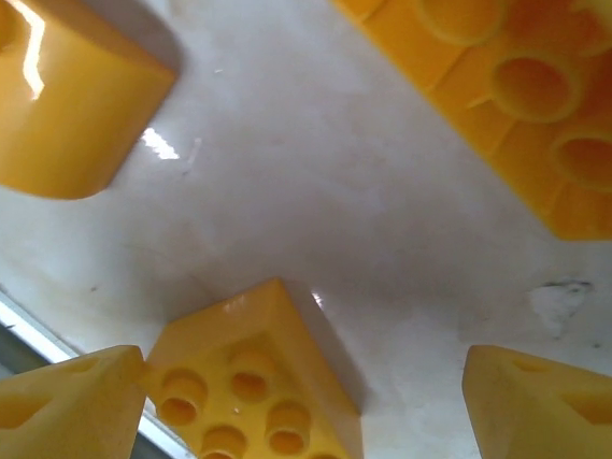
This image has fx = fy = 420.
To crop this photo so the small yellow brick at pixel (253,386) is cut out but the long yellow brick at pixel (517,74) stays in, which side should be trimmed: left or right?
left
From the camera's angle, does the small yellow brick at pixel (253,386) head right if it's pushed away from the long yellow brick at pixel (517,74)?
no
